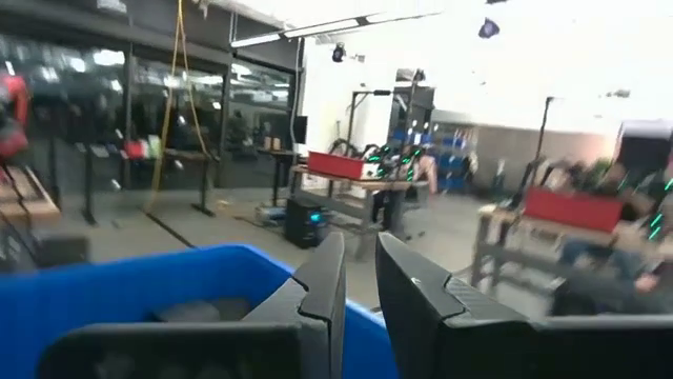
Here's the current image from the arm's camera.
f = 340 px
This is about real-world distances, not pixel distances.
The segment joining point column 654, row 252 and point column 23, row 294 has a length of 303 cm.
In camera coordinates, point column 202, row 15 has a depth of 519 cm.
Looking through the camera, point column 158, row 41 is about 485 cm away.
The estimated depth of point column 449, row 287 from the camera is 7 cm.
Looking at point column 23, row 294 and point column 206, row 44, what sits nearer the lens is point column 23, row 294.
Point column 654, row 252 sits 219 cm from the camera.
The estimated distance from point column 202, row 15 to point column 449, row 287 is 610 cm.
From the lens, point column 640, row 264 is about 241 cm away.
